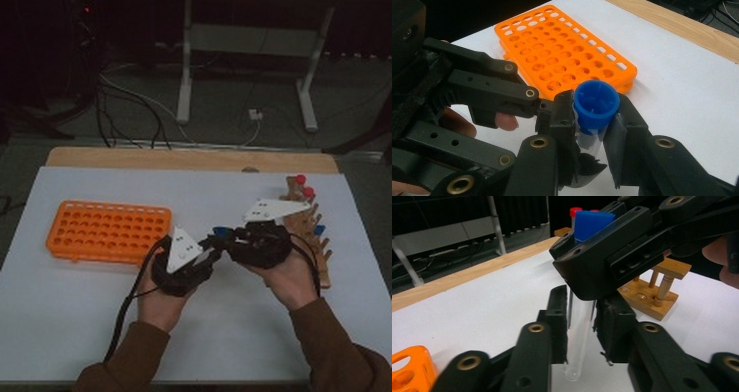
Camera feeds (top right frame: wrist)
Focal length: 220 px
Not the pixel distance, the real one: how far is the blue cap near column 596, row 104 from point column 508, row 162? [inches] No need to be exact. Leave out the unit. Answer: 2
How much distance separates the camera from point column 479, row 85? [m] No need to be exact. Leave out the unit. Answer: 0.12
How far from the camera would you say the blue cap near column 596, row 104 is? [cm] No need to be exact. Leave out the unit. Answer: 10
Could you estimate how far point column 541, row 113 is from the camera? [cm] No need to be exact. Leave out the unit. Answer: 12
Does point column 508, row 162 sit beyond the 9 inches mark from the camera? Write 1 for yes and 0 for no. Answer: 0
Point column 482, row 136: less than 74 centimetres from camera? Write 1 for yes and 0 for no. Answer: 1
